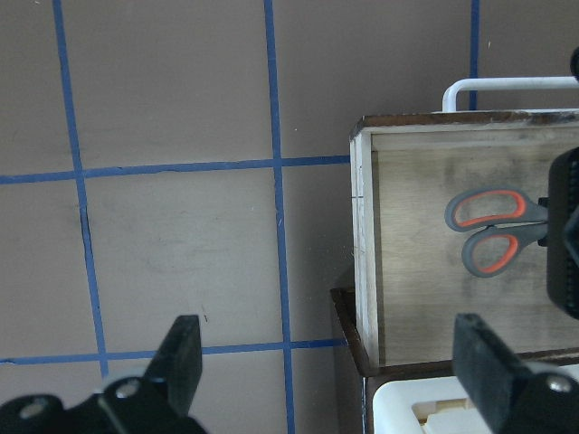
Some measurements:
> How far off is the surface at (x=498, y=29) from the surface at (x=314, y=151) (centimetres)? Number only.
26.0
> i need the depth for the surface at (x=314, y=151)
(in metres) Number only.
0.512
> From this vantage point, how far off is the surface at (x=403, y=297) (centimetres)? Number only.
41.3
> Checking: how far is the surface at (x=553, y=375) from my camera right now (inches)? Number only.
3.8
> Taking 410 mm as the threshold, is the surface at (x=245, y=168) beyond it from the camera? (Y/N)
Y
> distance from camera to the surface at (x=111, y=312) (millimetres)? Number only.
535
